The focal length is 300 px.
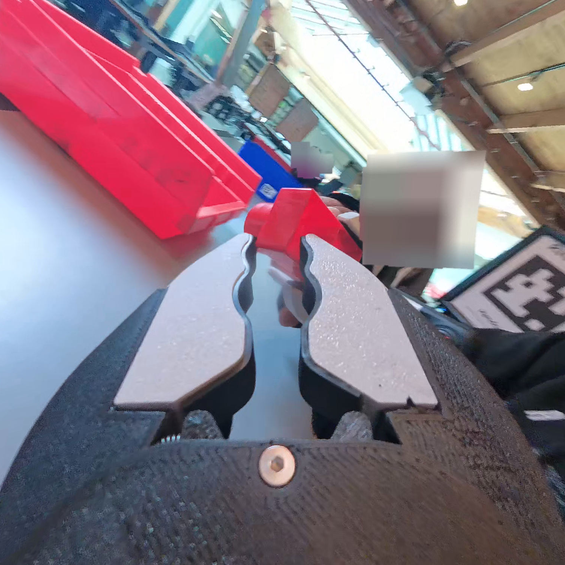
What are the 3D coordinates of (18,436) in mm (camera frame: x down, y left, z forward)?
(68, 119, 141)

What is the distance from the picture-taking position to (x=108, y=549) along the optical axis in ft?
0.14

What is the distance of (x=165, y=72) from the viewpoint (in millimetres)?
4123

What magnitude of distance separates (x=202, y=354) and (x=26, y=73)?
1.336ft

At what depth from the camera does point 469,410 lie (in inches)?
2.57

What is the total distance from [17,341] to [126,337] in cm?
13.7

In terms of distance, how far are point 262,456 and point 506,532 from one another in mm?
37

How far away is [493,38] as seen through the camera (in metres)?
3.23

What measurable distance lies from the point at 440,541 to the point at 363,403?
24 millimetres

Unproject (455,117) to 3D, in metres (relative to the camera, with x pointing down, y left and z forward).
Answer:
(-2.564, -2.652, 4.494)

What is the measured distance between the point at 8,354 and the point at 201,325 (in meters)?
0.14

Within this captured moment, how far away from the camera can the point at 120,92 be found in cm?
27.9

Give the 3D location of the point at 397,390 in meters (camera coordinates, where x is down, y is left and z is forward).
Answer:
(0.023, -0.025, 0.069)

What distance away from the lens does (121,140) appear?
29.9cm

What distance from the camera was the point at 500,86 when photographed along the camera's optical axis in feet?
13.12

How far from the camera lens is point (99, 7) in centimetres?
240.5

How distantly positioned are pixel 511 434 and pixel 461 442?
0.034 ft

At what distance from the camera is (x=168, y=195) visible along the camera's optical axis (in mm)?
312
